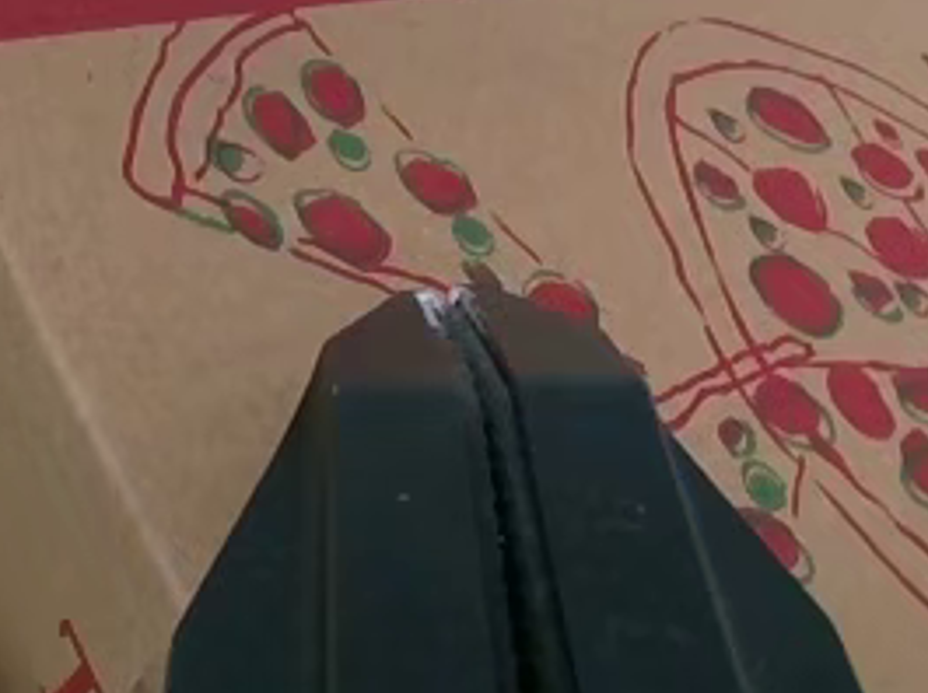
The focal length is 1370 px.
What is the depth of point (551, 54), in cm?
14.5
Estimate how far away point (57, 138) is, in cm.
10.7
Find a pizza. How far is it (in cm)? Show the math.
Location: (264, 138)
Edges: (152, 75), (537, 252)
Apparent size = sqrt((537 - 152)^2 + (252 - 75)^2) = 424 px
Real size ≈ 3.8 cm
Distance = focal length * real size / apparent size = 1370 * 3.8 / 424 = 12.3 cm
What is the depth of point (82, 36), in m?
0.115
